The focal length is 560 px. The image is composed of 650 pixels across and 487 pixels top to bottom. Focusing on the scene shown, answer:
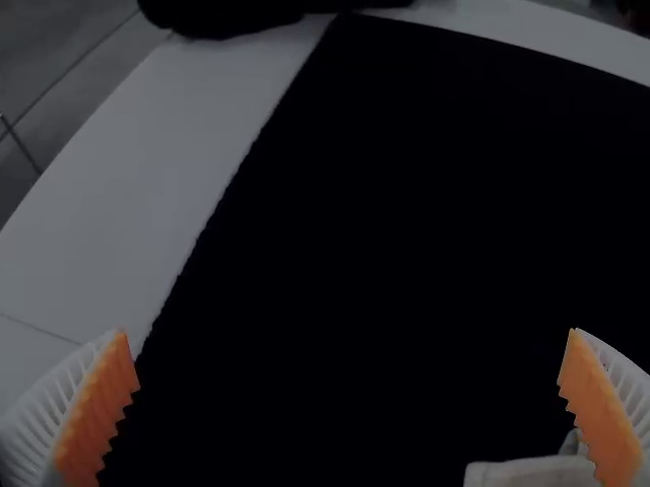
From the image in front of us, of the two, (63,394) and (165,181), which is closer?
(63,394)

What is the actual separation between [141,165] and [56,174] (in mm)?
94

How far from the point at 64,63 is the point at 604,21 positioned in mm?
2942

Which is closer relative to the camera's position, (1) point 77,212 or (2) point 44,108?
(1) point 77,212

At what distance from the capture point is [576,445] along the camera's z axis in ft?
0.973

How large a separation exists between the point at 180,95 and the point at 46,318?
0.300 m

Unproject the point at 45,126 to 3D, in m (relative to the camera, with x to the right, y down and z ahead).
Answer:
(-1.197, -0.493, 1.797)

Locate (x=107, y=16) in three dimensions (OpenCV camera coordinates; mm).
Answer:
(-1338, -1281, 2481)

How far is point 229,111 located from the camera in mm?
537

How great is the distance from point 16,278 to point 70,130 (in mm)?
1673

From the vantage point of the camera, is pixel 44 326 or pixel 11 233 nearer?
pixel 44 326

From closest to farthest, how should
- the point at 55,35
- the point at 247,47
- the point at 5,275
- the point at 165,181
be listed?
the point at 5,275 → the point at 165,181 → the point at 247,47 → the point at 55,35

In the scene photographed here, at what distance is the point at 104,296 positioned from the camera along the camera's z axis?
0.372 metres

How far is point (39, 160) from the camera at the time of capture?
165.8 centimetres

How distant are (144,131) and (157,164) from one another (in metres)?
0.063

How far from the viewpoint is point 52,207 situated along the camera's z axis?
1.421ft

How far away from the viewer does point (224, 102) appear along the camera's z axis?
1.797 feet

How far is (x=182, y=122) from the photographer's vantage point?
521 mm

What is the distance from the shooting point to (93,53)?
7.205ft

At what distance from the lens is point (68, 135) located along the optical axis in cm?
175.7

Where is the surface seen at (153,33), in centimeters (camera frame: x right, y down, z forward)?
(-95.3, -104.4, 231.0)

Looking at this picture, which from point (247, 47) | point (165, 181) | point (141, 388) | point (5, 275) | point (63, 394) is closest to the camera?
point (63, 394)

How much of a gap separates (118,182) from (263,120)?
156mm
